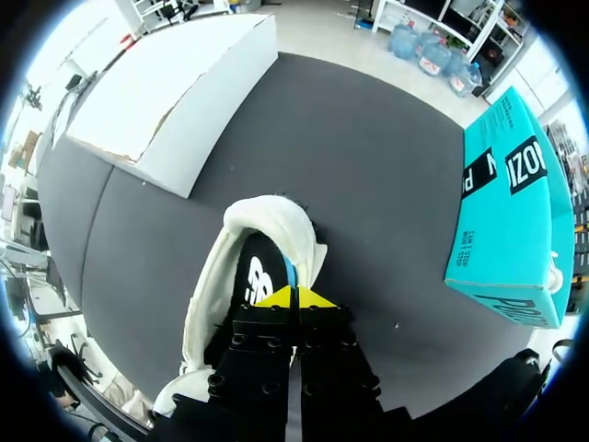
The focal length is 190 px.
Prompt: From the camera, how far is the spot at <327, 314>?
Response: 8.0 cm

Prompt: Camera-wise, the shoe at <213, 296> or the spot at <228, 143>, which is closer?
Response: the shoe at <213, 296>

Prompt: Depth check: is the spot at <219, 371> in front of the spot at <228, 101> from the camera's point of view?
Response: yes

